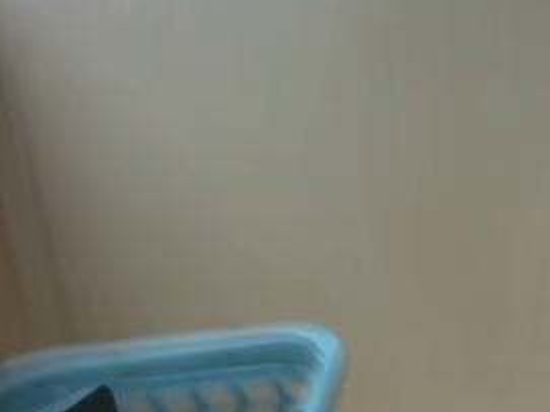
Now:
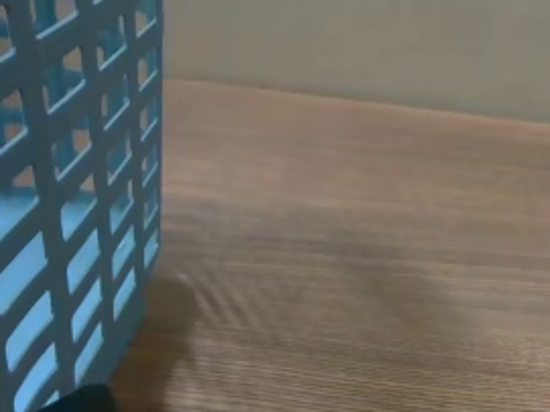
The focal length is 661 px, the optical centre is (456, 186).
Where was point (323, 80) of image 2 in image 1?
out of view
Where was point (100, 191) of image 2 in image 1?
out of view
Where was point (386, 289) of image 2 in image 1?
out of view
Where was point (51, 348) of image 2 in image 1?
out of view
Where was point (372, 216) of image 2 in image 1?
out of view
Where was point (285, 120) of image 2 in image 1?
out of view
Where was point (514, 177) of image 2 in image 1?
out of view
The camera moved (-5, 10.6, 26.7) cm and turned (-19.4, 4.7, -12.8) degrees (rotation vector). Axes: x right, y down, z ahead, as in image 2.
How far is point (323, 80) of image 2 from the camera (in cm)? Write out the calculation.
Match in image 1: out of view, so can't triangulate
Estimated depth: about 63.7 cm
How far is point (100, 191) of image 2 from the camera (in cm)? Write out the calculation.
Match in image 1: out of view, so can't triangulate
Estimated depth: about 23.5 cm
